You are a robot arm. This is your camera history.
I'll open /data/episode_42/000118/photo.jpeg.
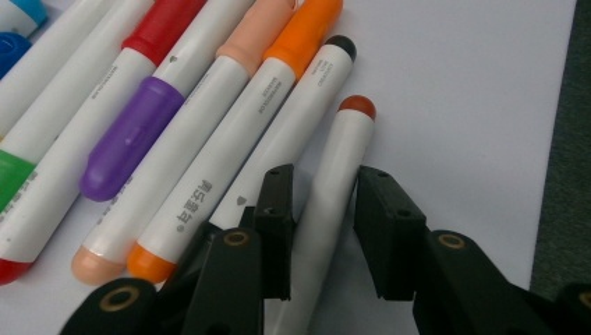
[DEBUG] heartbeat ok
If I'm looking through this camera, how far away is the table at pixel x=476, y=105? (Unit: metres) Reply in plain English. Approximately 0.130 m.
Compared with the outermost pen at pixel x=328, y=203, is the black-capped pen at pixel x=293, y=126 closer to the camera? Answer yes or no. no
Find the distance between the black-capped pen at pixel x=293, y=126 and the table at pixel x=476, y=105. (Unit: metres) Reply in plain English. roughly 0.081 m
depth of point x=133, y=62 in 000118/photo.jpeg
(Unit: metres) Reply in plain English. Around 0.117 m.
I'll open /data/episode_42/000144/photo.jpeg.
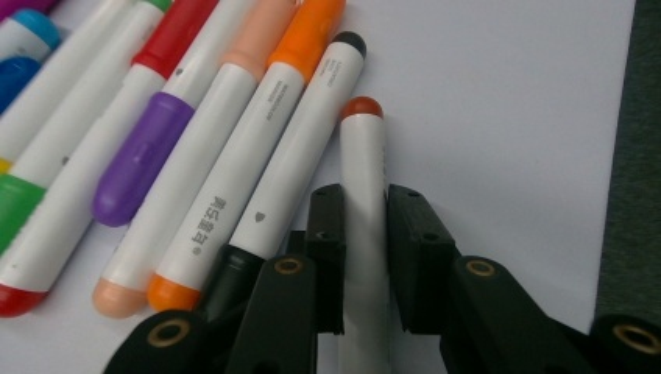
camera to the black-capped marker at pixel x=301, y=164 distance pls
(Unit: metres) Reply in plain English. It's 0.114 m away.
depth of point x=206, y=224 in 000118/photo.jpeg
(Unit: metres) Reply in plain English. Looks like 0.100 m.
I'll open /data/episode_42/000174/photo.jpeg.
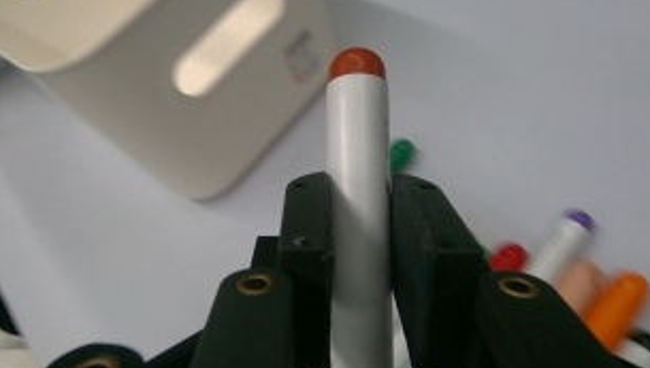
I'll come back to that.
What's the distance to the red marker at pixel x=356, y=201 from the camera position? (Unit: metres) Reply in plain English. Its depth is about 0.093 m.
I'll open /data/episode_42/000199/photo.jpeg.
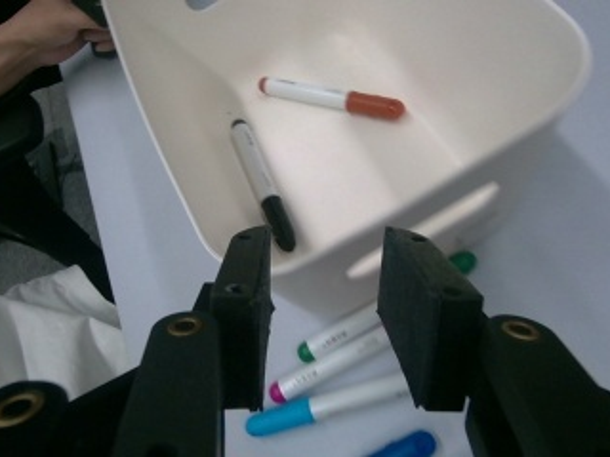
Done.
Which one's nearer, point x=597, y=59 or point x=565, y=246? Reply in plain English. Should be point x=565, y=246.
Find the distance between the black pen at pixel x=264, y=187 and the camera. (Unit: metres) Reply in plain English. Looks like 0.321 m.
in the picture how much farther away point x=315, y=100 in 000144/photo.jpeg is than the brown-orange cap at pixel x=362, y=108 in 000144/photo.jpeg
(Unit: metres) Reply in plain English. Roughly 0.024 m farther from the camera.
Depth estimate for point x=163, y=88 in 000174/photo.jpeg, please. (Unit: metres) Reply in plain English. Depth: 0.242 m.
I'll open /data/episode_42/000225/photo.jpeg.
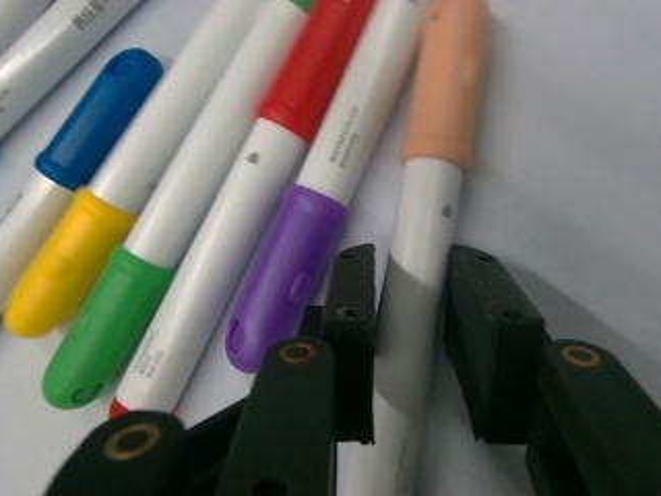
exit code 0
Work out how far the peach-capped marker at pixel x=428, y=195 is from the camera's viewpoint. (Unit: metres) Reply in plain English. Estimated at 0.107 m.
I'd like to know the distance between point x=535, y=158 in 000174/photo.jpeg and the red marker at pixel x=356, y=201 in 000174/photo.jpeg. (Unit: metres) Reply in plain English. Around 0.219 m.
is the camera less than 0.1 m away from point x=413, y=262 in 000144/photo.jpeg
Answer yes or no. yes
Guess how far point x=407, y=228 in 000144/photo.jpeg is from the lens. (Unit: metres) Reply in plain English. Roughly 0.076 m.
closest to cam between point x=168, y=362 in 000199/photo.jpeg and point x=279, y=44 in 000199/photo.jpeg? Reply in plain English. Point x=168, y=362 in 000199/photo.jpeg is closest.
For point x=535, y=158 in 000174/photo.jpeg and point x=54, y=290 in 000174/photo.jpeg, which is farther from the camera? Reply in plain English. I'd go with point x=54, y=290 in 000174/photo.jpeg.
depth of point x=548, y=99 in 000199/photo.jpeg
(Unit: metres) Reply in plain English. 0.207 m.
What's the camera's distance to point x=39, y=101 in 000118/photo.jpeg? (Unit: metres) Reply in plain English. Depth: 0.112 m.
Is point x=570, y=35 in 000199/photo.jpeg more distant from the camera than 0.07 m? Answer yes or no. yes
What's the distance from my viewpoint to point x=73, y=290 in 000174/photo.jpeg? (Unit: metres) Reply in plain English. 0.329 m.
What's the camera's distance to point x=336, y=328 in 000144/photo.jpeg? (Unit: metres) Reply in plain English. Point x=336, y=328 in 000144/photo.jpeg sits about 0.076 m away.
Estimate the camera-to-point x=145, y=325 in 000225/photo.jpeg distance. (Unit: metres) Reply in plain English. That's 0.132 m.
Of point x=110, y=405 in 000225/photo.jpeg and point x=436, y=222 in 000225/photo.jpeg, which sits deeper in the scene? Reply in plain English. Point x=110, y=405 in 000225/photo.jpeg is farther.
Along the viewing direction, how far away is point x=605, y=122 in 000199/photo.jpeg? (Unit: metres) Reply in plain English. Roughly 0.305 m from the viewpoint.
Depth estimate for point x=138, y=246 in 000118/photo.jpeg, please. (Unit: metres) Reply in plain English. The depth is 0.097 m.
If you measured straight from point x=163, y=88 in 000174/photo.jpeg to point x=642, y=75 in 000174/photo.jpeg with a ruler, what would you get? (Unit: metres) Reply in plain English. Roughly 0.281 m.
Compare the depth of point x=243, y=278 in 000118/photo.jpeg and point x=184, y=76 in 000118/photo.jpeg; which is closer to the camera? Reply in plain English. point x=243, y=278 in 000118/photo.jpeg
